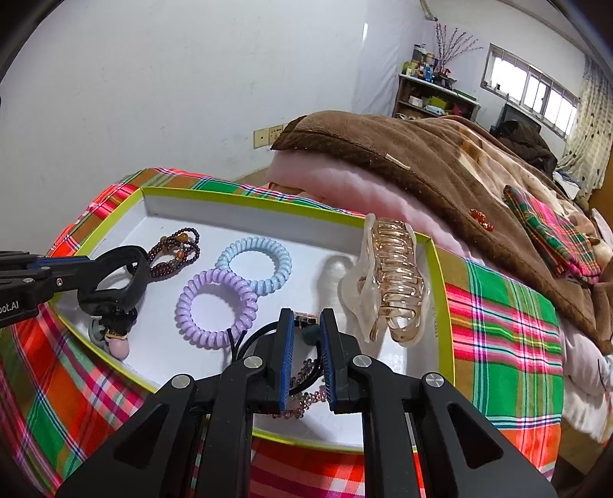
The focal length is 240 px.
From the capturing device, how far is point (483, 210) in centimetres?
33.7

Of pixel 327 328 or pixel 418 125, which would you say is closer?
pixel 327 328

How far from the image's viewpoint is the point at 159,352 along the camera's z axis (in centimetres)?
12.0

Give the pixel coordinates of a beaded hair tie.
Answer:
(308, 333)

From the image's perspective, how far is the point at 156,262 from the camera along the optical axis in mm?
167

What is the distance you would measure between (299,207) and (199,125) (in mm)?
826

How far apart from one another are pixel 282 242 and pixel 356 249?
2.37 inches

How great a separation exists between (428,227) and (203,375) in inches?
11.69

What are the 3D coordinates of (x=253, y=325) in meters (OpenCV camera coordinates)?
(-0.032, 0.043, 0.142)

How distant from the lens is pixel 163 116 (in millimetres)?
601

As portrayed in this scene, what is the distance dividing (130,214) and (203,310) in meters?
0.138

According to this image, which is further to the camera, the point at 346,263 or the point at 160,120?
the point at 160,120

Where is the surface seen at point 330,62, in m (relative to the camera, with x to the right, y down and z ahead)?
(0.136, -1.057, 0.950)

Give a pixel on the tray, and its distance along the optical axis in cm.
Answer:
(245, 203), 18.5 cm

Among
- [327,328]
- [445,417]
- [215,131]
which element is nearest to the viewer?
[445,417]

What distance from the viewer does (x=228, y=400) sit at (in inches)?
2.24

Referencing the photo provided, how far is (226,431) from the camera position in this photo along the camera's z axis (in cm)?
4.6

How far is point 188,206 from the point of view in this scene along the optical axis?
19.6 centimetres

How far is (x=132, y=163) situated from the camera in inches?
24.15
